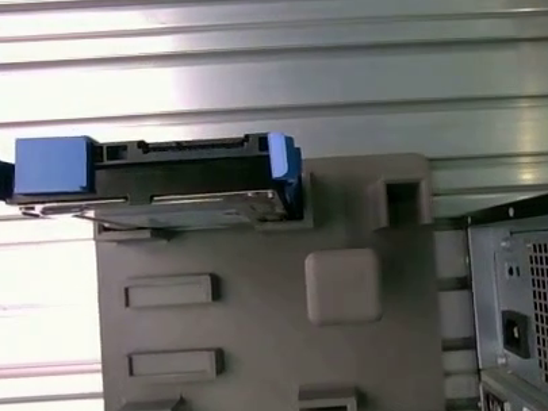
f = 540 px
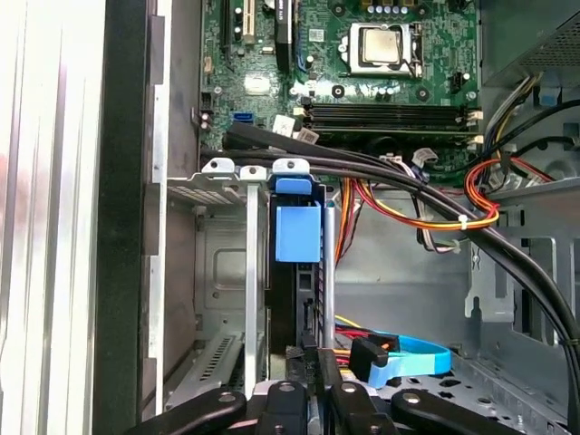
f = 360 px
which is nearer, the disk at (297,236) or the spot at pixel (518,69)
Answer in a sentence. Between the disk at (297,236) and the spot at pixel (518,69), the one more in the foreground is the disk at (297,236).
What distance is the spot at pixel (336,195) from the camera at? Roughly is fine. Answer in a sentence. The distance from the camera to the spot at pixel (336,195) is 26 cm.
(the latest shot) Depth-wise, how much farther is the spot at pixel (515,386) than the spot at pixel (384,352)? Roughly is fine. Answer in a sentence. How much farther the spot at pixel (515,386) is than the spot at pixel (384,352) from the camera: 11 cm.
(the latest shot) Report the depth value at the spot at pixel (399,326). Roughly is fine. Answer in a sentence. The camera is separated from the spot at pixel (399,326) by 32 cm.
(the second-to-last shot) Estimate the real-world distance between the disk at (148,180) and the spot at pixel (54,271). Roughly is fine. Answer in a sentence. The disk at (148,180) and the spot at pixel (54,271) sit about 19 cm from each other.
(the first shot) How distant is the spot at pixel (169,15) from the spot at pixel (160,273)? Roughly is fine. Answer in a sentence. The actual distance between the spot at pixel (160,273) and the spot at pixel (169,15) is close to 17 cm.
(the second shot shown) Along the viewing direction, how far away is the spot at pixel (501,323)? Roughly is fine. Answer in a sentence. The depth of the spot at pixel (501,323) is 28 cm.
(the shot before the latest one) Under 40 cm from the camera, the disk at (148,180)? yep
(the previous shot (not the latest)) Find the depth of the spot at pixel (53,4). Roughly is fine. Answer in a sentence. Measured from the camera, the spot at pixel (53,4) is 37 cm away.
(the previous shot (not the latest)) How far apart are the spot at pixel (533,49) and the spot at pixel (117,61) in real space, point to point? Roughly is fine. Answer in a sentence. The spot at pixel (533,49) and the spot at pixel (117,61) sit about 28 cm from each other.
